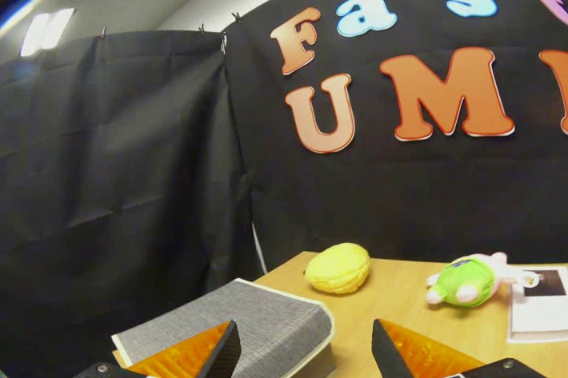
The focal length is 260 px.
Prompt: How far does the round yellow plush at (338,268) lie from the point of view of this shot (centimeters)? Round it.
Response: Looks like 60 centimeters.

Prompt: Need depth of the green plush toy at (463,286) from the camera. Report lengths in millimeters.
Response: The depth is 388 millimeters.

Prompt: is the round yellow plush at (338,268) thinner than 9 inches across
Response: yep

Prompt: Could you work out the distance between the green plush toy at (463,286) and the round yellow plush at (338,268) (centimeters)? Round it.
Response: 29 centimeters

